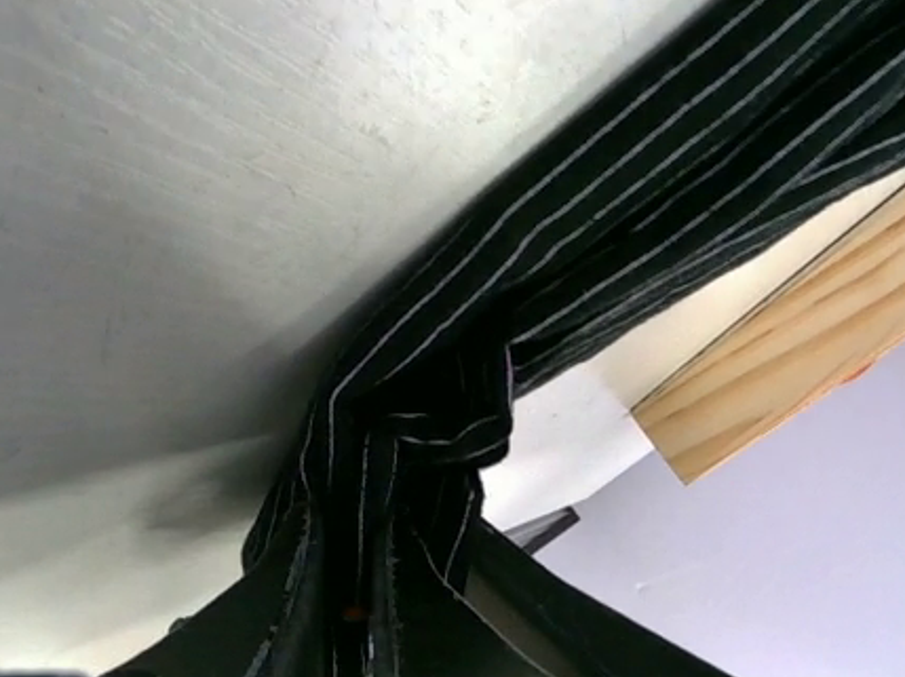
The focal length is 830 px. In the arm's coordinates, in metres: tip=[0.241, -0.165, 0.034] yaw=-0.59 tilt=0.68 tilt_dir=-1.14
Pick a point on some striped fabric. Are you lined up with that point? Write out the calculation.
Striped fabric: at (891, 24)
Going straight down, the gripper lands at: (290, 414)
Error right in the image: about 0.105 m
Error up in the image: about 0.048 m
Image right, in the arm's axes = (cos(yaw), sin(yaw)) = (cos(-0.59), sin(-0.59)) = (0.831, -0.556)
Image up, in the arm's axes = (-sin(yaw), cos(yaw)) = (0.556, 0.831)
Move = error right * image right + error up * image up = 0.105 * (0.831, -0.556) + 0.048 * (0.556, 0.831) = (0.114, -0.018) m
Goal = tip + move = (0.241, -0.165) + (0.114, -0.018) = (0.355, -0.183) m
Distance to move = sqrt(0.114^2 + (-0.018)^2) = 0.115 m
Lined up (within 0.02 m)? 0.115 >= 0.02, so no
